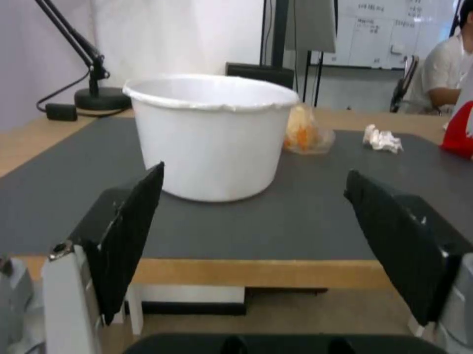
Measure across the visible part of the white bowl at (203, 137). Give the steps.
Physical size ≈ 17.6 cm
Edges: (139, 136), (282, 140)
Size in the image = √((282 − 139)² + (140 − 136)²) = 143 px
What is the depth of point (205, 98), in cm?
42.8
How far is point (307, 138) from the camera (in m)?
0.426
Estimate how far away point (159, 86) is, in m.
0.381
